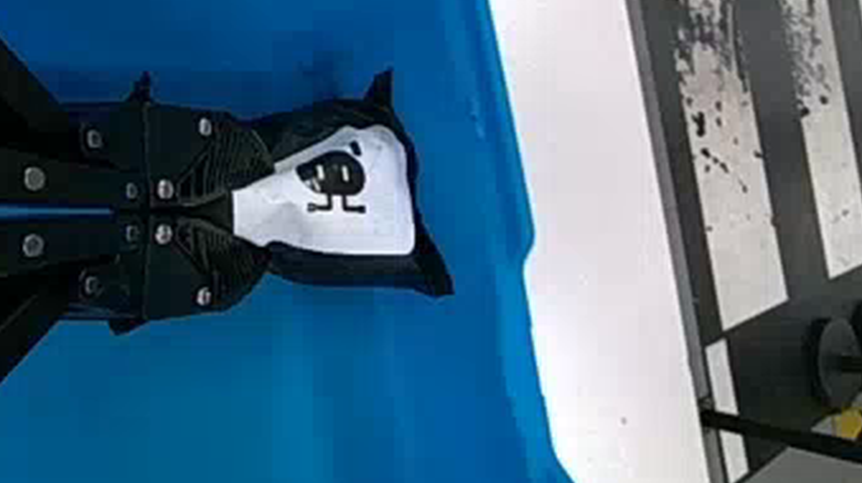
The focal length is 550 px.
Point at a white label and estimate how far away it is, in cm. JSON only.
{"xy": [331, 207], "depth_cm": 19.9}
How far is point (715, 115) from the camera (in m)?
1.755
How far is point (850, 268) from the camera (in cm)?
216.5
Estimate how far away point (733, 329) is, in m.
1.698
